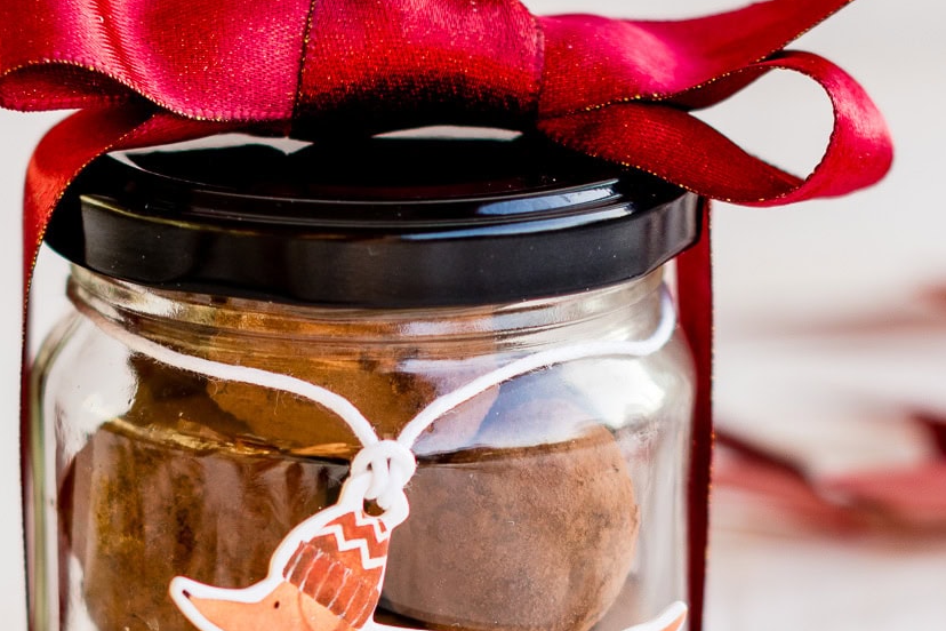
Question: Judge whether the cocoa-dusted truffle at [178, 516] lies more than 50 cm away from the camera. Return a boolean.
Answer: False

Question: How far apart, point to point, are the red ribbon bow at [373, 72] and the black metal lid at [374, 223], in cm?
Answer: The distance is about 2.4 cm.

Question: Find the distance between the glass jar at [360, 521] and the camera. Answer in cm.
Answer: Depth: 31.8 cm.

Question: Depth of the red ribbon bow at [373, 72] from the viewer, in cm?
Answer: Roughly 32.6 cm.

